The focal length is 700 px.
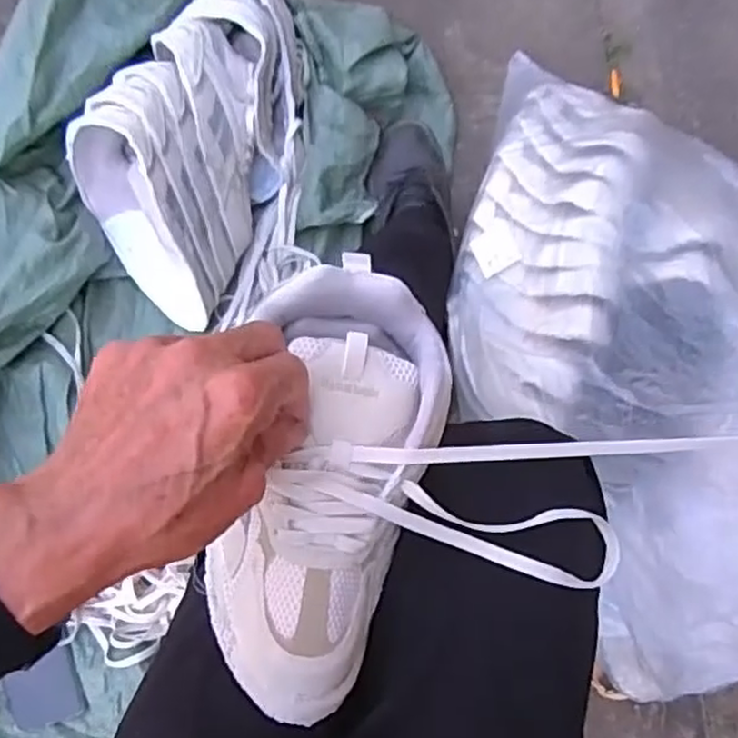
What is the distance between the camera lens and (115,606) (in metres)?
0.701

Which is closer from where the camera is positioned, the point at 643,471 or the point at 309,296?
the point at 309,296

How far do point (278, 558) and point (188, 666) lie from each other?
9.0 cm

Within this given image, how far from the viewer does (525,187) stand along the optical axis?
2.603 ft

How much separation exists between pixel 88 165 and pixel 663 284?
1.985 feet

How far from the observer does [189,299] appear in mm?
844

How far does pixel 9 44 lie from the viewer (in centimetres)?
80.1

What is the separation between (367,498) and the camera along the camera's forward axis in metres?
0.360

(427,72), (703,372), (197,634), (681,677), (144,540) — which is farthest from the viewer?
(427,72)

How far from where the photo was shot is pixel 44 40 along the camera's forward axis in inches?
31.88

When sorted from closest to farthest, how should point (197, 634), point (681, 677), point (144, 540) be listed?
point (144, 540)
point (197, 634)
point (681, 677)

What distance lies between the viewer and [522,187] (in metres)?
0.796

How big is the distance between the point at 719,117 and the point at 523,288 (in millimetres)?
472

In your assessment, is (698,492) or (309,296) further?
(698,492)

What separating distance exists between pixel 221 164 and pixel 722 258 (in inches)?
19.94

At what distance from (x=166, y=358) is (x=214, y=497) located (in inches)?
2.29

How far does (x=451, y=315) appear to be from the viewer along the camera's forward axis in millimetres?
761

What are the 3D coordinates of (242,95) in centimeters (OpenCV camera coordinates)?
(-13.9, -27.4, 82.9)

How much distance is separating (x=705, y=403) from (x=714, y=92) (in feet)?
1.841

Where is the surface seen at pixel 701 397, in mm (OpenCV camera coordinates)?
(296, 36, 648)

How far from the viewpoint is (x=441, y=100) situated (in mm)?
954

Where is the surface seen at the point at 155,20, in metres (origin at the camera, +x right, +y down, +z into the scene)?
(-0.240, -0.365, 0.873)

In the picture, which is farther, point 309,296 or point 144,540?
point 309,296
